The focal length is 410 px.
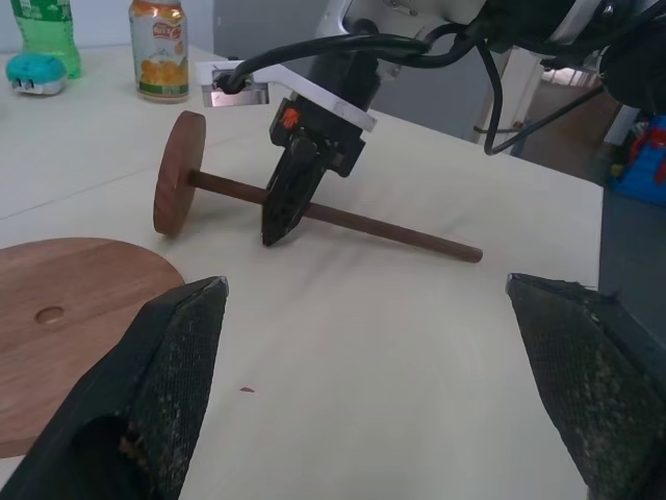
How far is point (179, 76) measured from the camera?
48.4 cm

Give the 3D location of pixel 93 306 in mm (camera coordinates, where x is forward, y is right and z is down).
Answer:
(209, -124, 29)

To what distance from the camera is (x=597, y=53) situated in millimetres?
243

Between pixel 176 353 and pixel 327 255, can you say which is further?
pixel 327 255

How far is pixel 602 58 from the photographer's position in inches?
9.70

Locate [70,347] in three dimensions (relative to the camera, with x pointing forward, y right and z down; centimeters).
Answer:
(18.9, -12.3, 4.5)

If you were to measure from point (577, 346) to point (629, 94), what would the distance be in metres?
0.251

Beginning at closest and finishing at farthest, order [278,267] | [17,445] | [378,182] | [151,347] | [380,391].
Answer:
[151,347] → [17,445] → [380,391] → [278,267] → [378,182]

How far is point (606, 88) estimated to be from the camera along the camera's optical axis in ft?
0.856

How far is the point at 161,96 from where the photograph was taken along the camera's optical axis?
486 millimetres

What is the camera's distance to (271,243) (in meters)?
0.290

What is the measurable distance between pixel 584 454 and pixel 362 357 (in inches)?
6.32

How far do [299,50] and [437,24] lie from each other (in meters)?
0.089

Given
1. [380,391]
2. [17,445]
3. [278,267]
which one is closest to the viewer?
[17,445]

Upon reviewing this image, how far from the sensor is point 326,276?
0.915 feet

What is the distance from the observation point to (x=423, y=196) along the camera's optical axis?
15.87 inches

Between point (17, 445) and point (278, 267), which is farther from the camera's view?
point (278, 267)

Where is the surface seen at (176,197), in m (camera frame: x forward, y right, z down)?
(0.249, -0.096, -0.033)

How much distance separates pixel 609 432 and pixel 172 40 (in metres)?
0.524

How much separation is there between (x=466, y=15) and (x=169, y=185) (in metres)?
0.200

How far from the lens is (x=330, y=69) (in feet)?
0.815

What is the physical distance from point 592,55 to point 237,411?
0.284 meters

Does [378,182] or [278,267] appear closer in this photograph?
[278,267]
